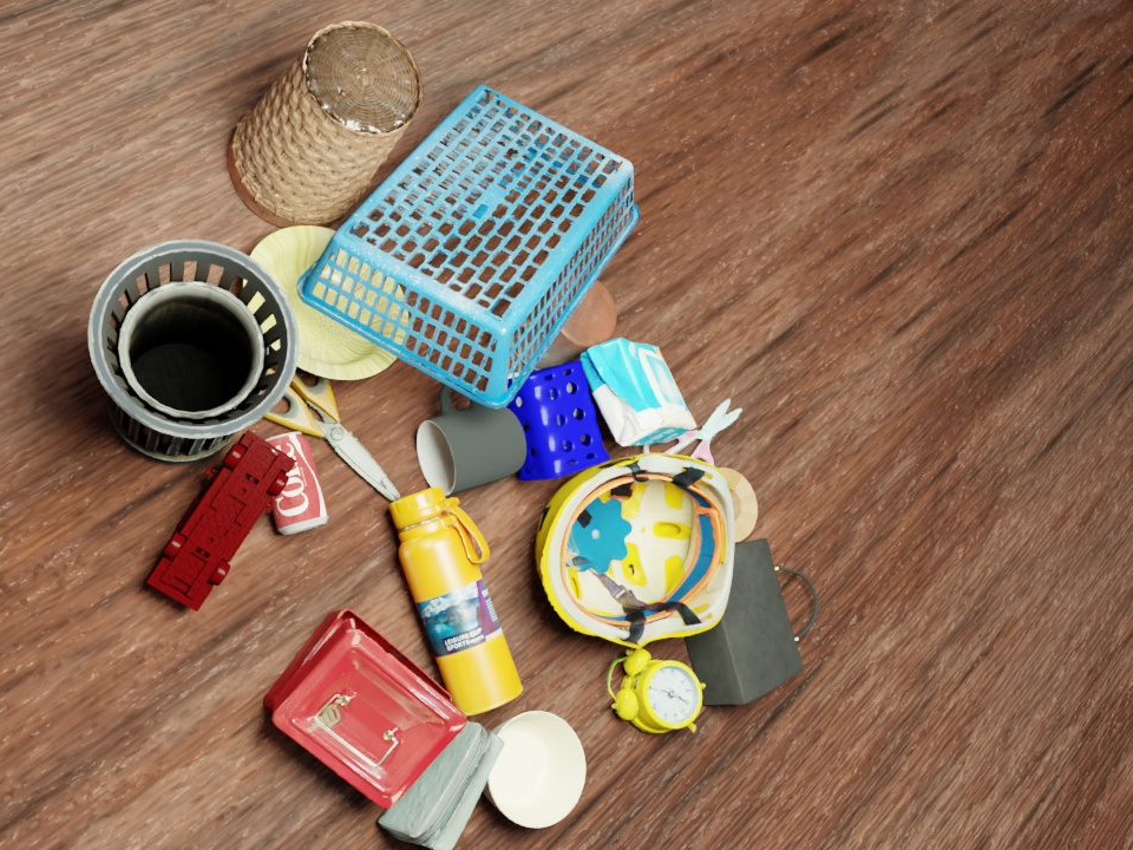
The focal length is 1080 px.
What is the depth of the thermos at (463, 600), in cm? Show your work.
Edge pixels: (424, 489), (492, 709)
Real size parallel to the image plane ≈ 24.2 cm
Size in the image = sqrt((492 - 424)^2 + (709 - 489)^2) = 230 px
Distance = focal length * real size / size in the image = 1080 * 24.2 / 230 = 113.6 cm
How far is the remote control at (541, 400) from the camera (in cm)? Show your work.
Edge pixels: (505, 406), (587, 406)
Real size parallel to the image plane ≈ 9.5 cm
Size in the image = 587 - 505 = 82 px
Distance = focal length * real size / size in the image = 1080 * 9.5 / 82 = 125.1 cm
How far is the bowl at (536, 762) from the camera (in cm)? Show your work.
Edge pixels: (535, 710), (535, 828)
Real size parallel to the image plane ≈ 12.4 cm
Size in the image = 828 - 710 = 118 px
Distance = focal length * real size / size in the image = 1080 * 12.4 / 118 = 113.5 cm
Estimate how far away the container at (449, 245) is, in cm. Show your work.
Edge pixels: (561, 124), (397, 358)
Real size parallel to the image plane ≈ 30.7 cm
Size in the image = sqrt((561 - 397)^2 + (358 - 124)^2) = 286 px
Distance = focal length * real size / size in the image = 1080 * 30.7 / 286 = 115.9 cm
